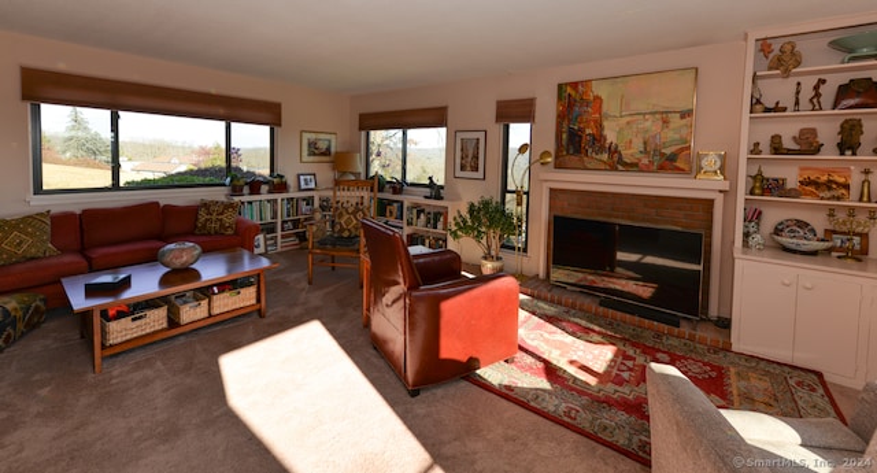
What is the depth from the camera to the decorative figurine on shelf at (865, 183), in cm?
310.5
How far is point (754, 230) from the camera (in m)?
3.598
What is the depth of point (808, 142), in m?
3.328
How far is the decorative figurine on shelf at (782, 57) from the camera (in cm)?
327.7
